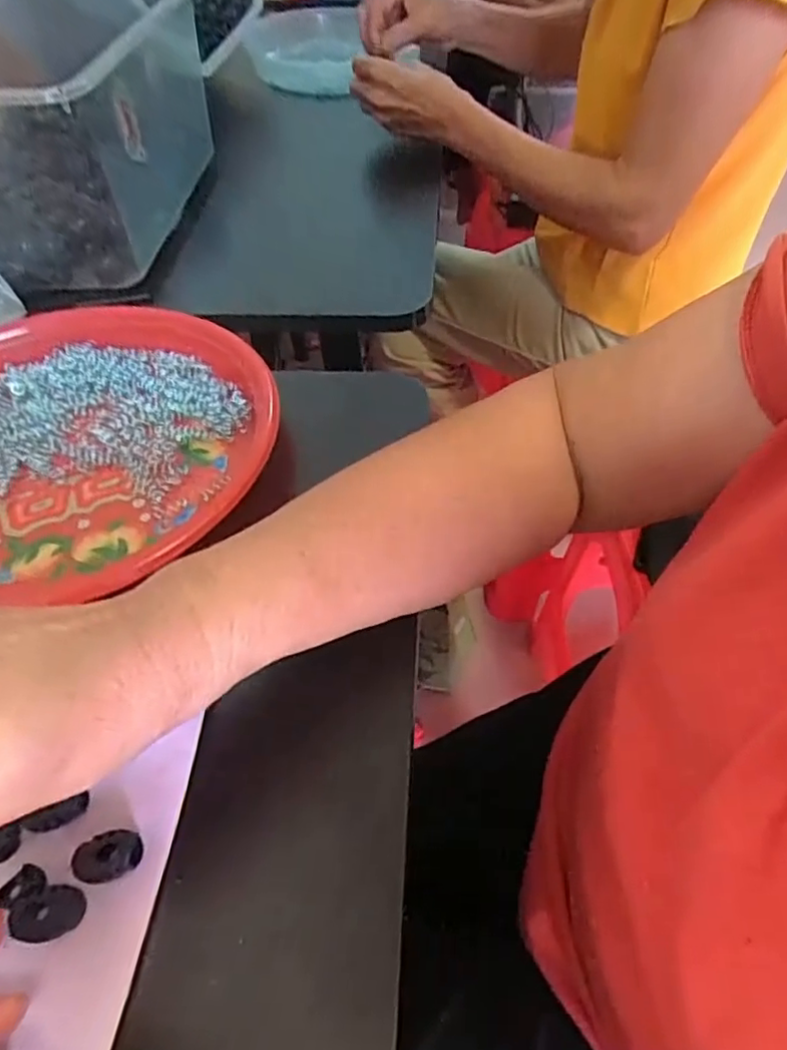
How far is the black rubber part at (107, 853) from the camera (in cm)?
23.3
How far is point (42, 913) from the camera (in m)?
0.22
